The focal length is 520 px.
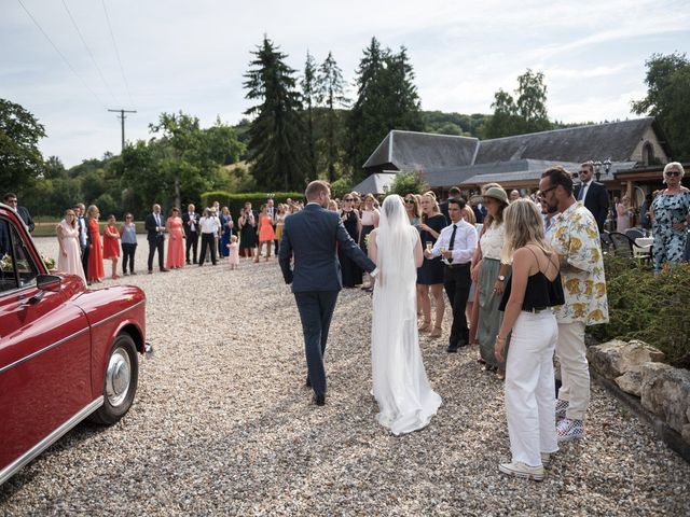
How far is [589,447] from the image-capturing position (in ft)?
13.2

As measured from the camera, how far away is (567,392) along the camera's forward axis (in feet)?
14.2

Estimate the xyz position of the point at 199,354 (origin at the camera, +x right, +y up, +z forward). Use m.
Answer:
(-1.92, -1.28, 6.93)

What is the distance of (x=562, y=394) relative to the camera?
172 inches

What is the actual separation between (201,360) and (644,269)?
624cm

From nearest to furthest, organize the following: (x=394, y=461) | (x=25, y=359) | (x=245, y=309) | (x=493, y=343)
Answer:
(x=25, y=359), (x=394, y=461), (x=493, y=343), (x=245, y=309)

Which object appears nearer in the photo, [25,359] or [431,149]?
[25,359]

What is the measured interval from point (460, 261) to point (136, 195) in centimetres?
5477

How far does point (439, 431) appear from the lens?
4.40 meters

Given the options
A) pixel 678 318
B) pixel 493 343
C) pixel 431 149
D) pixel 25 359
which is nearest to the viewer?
pixel 25 359

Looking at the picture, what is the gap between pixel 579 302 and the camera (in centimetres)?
403

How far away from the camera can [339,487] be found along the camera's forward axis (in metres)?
3.53

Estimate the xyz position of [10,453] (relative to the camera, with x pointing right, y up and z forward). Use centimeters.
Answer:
(-193, -113, 302)

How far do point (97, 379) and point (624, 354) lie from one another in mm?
4697

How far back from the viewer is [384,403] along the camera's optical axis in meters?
4.71

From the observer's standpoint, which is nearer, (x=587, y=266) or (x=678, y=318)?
(x=587, y=266)

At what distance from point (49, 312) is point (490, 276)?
415cm

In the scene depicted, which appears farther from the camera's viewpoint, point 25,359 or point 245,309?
point 245,309

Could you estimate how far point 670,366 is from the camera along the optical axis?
424 cm

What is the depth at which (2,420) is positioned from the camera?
9.62 ft

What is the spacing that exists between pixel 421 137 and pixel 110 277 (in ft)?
134

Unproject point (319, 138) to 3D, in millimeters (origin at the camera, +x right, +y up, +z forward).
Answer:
(-2649, 12570, 54688)

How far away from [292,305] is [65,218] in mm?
5602
